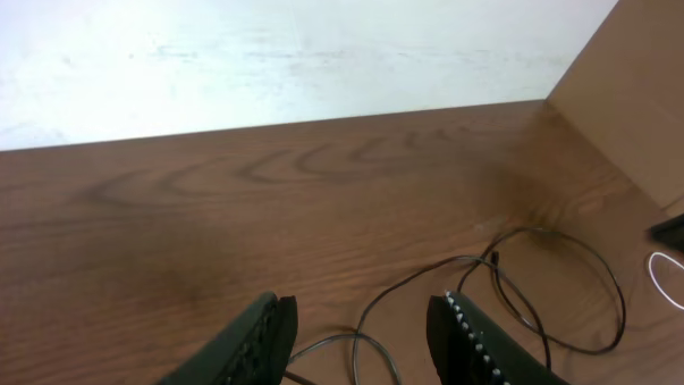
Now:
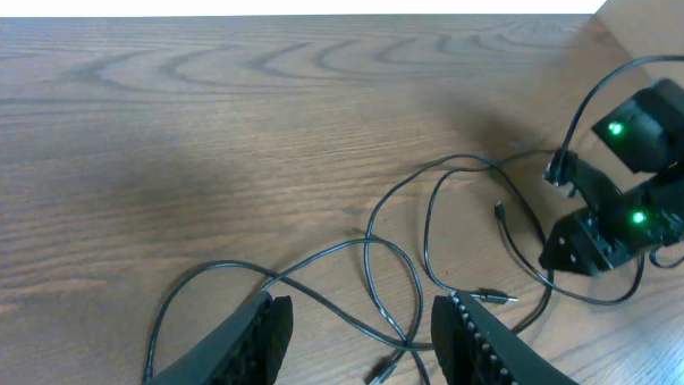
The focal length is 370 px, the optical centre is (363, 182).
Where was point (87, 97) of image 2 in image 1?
[92, 216]
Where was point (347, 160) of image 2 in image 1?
[327, 256]
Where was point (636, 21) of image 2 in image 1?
[582, 105]
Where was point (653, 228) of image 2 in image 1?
moved
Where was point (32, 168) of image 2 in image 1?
[38, 288]
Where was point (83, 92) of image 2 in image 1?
[89, 212]
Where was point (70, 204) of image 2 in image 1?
[71, 320]
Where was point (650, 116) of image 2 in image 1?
moved
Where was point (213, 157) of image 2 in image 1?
[204, 263]
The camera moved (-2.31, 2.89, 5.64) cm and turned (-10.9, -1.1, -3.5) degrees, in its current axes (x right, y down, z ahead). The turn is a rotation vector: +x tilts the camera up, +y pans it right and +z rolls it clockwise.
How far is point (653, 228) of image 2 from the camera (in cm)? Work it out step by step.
In image 1: it moved, so can't triangulate
Depth: about 33.1 cm
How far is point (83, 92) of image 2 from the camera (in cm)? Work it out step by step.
In image 1: (89, 212)
Lens distortion: small
Corrected for the turn = (89, 212) rotated by (10.9, 1.1, 3.5) degrees = (99, 125)
Parallax in y = 125 - 92 = 33 px
Pixels from centre = 125 - 182 = -57 px
Depth = (focal length * move down - pixels from centre * move ahead) / parallax = (370 * 2.89 - (-57) * 5.64) / 33 = (1069.3 - (-321.48)) / 33 = 1390.78 / 33 = 42.1 cm
